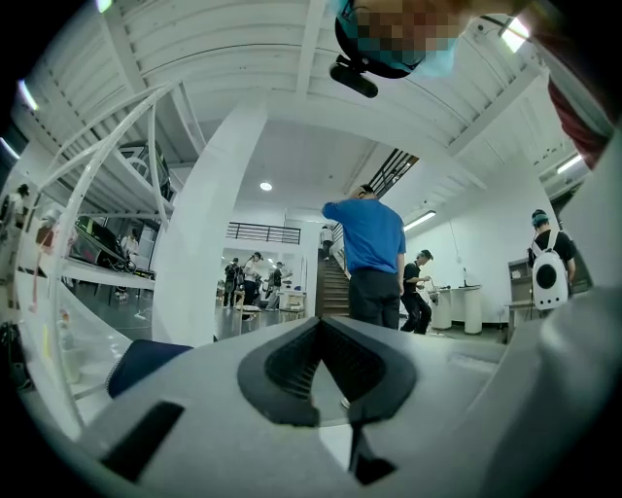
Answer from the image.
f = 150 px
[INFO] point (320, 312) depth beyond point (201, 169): 1.67 metres
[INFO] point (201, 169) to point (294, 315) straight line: 2.53 metres
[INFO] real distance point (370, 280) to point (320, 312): 1.75 metres
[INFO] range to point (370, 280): 0.81 metres
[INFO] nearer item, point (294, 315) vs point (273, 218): point (294, 315)
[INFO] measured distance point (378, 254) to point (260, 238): 5.44 metres
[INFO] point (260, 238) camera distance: 5.64 metres
